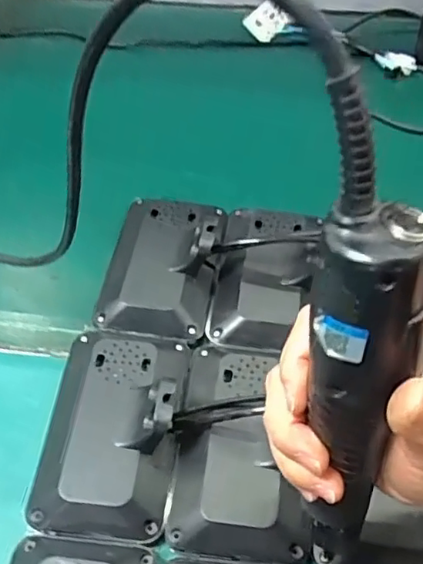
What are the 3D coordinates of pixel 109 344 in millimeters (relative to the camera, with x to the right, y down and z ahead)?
(-77, 50, 435)

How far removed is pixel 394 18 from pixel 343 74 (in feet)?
2.37

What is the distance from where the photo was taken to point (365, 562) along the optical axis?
0.34 meters

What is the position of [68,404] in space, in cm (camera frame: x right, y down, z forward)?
(-10.4, 9.0, 41.1)

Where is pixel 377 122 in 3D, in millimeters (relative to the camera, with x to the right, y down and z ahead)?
(180, -166, 677)

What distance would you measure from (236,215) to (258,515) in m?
0.29

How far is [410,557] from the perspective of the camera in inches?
13.26

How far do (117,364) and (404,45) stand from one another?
0.64 m

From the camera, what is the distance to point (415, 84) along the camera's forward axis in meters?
0.73

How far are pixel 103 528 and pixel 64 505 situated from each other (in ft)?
0.10

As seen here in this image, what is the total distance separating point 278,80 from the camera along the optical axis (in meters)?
0.76

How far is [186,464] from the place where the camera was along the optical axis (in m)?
0.38

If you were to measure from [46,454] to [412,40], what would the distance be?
0.72m

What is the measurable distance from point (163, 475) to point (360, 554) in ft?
0.44

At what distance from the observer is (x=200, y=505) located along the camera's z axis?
354 millimetres

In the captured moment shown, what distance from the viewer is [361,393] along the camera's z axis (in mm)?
217

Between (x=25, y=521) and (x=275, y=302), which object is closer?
(x=25, y=521)

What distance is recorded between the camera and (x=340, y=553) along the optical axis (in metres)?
0.34

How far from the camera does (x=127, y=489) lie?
35.7cm
